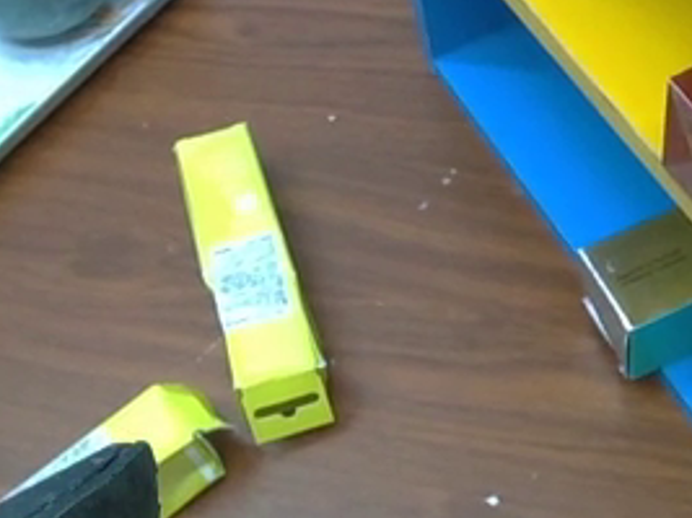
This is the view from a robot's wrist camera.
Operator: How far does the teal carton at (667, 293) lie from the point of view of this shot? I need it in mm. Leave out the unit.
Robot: 405
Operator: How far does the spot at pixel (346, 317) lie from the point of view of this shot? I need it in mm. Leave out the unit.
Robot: 499
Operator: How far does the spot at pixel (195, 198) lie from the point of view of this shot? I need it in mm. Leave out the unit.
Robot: 521
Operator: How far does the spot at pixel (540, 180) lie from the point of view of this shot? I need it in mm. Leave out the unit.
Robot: 508
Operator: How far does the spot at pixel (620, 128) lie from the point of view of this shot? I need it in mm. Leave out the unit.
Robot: 355
